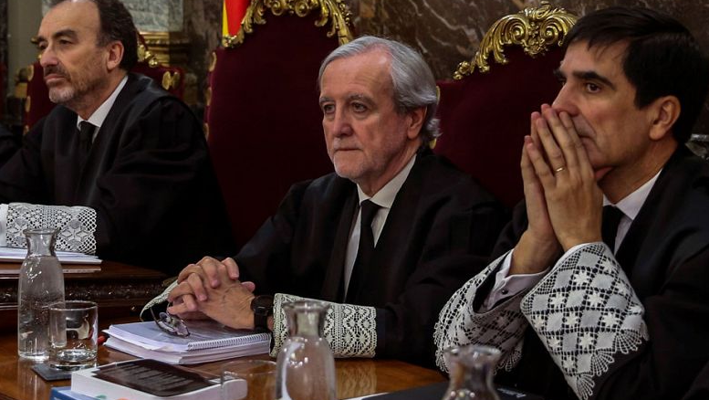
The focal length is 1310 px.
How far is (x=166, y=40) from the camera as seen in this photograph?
16.2ft

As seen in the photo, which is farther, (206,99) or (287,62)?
(206,99)

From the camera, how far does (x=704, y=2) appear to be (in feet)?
11.2

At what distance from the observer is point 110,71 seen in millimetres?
3714

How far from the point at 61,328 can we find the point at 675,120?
1.09 metres

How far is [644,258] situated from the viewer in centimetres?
212

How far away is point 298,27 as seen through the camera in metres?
3.52

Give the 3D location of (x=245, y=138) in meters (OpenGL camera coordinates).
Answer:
(-0.30, 0.17, -3.65)

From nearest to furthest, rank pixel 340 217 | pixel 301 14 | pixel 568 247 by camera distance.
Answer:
pixel 568 247
pixel 340 217
pixel 301 14

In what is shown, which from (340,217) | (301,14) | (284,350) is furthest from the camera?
(301,14)

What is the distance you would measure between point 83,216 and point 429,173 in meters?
1.06

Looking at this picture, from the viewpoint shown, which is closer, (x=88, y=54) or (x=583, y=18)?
(x=583, y=18)

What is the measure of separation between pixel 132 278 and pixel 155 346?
0.51 meters

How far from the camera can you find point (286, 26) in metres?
3.54

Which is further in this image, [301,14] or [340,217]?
[301,14]

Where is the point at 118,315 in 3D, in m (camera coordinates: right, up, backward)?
(-0.47, -0.23, -2.65)

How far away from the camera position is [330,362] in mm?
1639

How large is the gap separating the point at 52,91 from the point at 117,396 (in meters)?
1.93

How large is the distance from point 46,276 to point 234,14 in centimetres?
232

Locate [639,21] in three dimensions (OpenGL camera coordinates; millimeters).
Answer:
(479, 300, -2194)

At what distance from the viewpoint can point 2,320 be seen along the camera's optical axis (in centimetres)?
251

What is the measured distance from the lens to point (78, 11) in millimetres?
3691

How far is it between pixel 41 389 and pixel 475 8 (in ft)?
7.53
